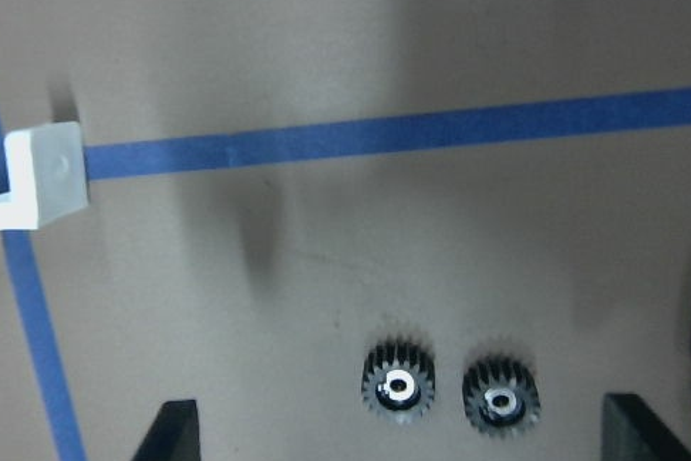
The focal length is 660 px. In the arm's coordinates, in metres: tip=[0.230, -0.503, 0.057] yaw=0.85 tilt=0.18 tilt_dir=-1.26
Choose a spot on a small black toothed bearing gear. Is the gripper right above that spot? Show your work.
Small black toothed bearing gear: at (400, 377)
Spot straight below the gripper: (398, 315)
Offset right in the picture ≈ 0.001 m
Offset up in the picture ≈ -0.019 m
Picture right, in the arm's axes = (cos(yaw), sin(yaw)) = (cos(0.85), sin(0.85)) = (0.660, 0.751)
Picture up, in the arm's axes = (-sin(yaw), cos(yaw)) = (-0.751, 0.660)
Move = offset right * picture right + offset up * picture up = 0.001 * (0.660, 0.751) + (-0.019) * (-0.751, 0.660) = (0.015, -0.012) m
Target = tip + move = (0.230, -0.503) + (0.015, -0.012) = (0.245, -0.515) m
Length of the move = sqrt(0.015^2 + (-0.012)^2) = 0.019 m
Lined up (within 0.02 m)? 0.019 < 0.02, so yes
